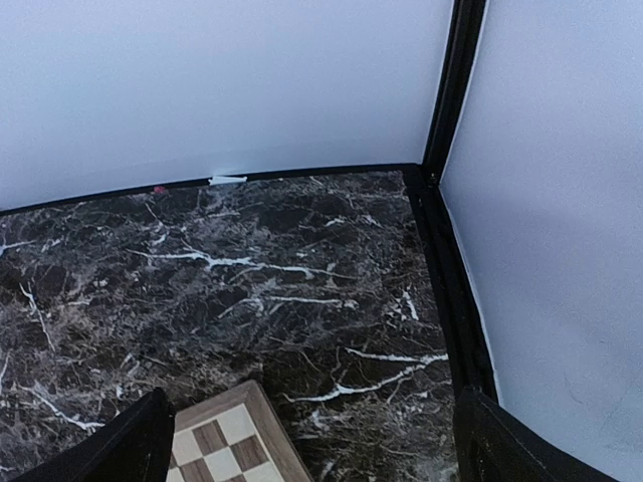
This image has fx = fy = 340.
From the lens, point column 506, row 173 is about 35 cm away.
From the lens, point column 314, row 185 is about 51 cm away.
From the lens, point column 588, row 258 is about 22 cm away.
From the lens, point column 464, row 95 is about 43 cm away.
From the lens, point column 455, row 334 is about 38 cm away.
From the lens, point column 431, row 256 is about 43 cm away.
